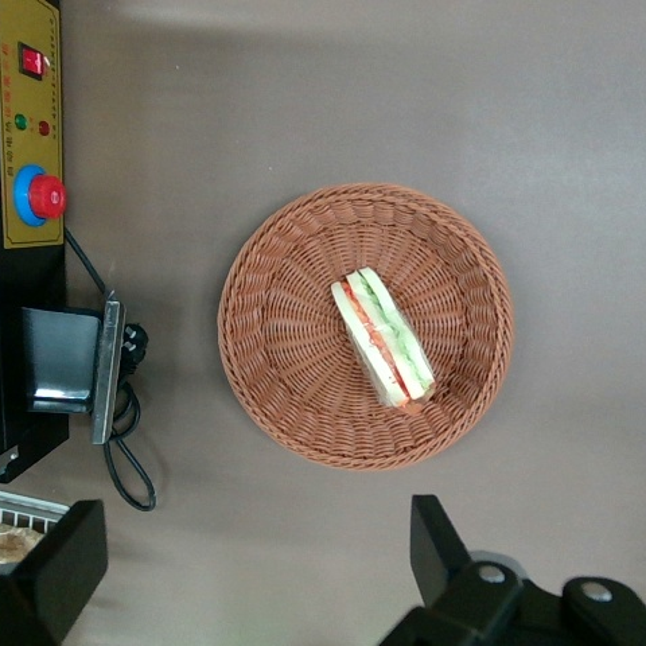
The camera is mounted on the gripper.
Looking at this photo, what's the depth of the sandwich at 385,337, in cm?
48.2 cm
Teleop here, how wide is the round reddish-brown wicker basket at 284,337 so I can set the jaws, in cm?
29.2 cm
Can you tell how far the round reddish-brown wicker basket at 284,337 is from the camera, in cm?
57.0 cm
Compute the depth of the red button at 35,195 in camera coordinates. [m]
0.488 m
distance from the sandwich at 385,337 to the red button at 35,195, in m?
0.354 m
